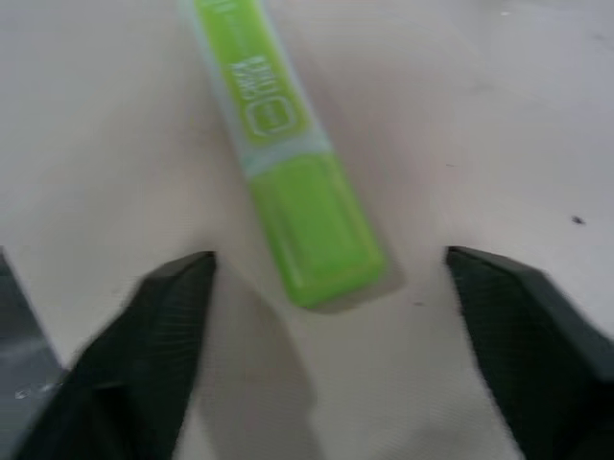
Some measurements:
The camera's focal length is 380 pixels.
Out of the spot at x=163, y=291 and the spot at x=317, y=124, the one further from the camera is the spot at x=317, y=124.
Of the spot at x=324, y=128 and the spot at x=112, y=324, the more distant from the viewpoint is the spot at x=324, y=128.
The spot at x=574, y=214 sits 107 mm from the camera.
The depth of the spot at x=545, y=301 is 67 mm.
